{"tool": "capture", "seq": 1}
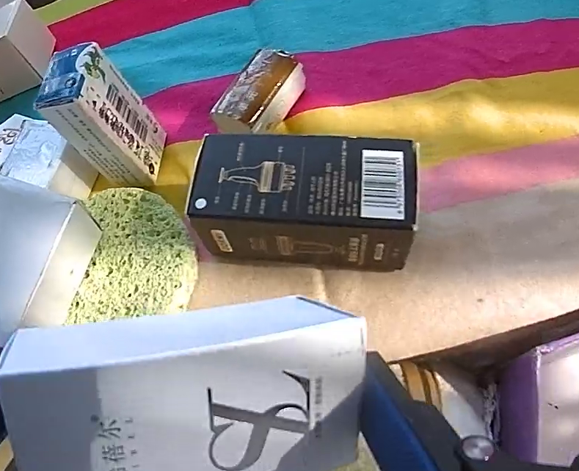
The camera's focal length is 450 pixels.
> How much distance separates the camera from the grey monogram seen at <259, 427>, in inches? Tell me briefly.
3.7 inches, roughly.
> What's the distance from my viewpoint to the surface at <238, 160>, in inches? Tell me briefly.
Around 6.6 inches.
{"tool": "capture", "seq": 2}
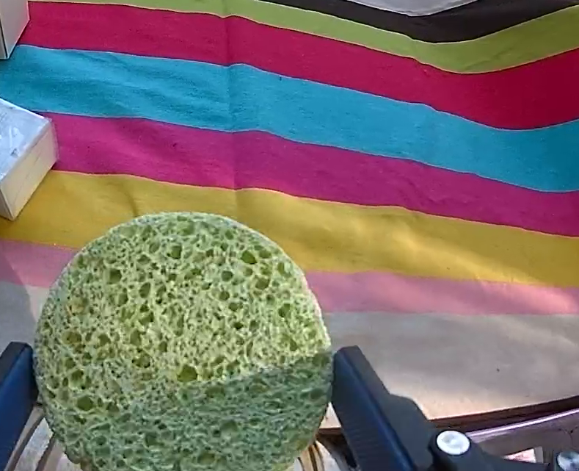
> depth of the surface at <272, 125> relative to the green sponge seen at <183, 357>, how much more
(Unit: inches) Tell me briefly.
Just about 6.8 inches.
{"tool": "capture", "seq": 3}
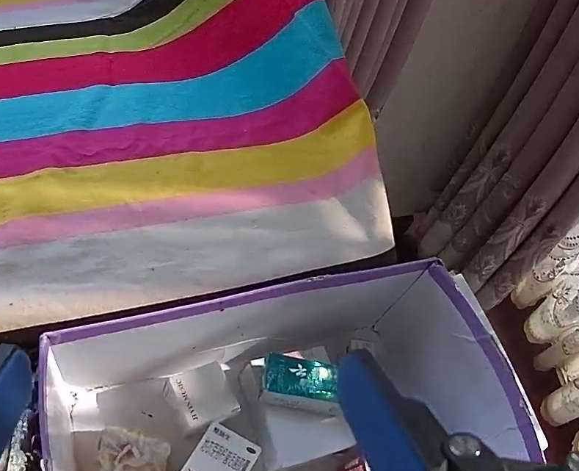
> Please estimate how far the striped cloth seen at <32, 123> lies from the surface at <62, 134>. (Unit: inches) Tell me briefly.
Best guess: 1.3 inches.
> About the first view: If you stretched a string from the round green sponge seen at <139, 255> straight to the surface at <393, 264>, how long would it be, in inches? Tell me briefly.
Straight line: 4.2 inches.
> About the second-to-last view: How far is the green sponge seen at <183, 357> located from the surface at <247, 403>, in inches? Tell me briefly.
My estimate is 0.8 inches.
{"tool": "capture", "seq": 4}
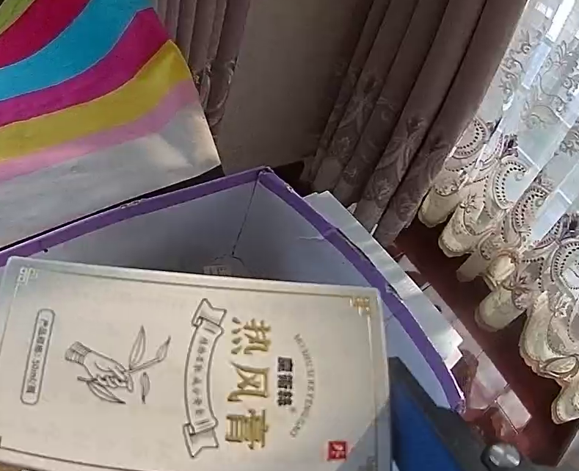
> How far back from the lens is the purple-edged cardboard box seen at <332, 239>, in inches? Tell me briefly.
13.3 inches or so.
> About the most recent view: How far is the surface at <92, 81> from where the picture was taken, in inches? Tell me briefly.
It's roughly 14.9 inches from the lens.
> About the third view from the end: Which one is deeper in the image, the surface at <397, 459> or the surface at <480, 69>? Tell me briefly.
The farther one is the surface at <480, 69>.
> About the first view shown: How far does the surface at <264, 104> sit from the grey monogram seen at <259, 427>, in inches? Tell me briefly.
Close to 5.9 inches.
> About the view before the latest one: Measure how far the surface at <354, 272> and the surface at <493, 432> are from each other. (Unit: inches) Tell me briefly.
The distance is about 7.0 inches.
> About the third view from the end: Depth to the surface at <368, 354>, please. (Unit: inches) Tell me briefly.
Looks like 8.6 inches.
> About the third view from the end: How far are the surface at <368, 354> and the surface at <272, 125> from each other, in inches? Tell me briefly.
Just about 5.8 inches.
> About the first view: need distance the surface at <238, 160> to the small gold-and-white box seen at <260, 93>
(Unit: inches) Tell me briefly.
approx 2.0 inches
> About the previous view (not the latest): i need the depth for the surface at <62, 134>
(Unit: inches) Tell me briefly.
Approximately 12.7 inches.
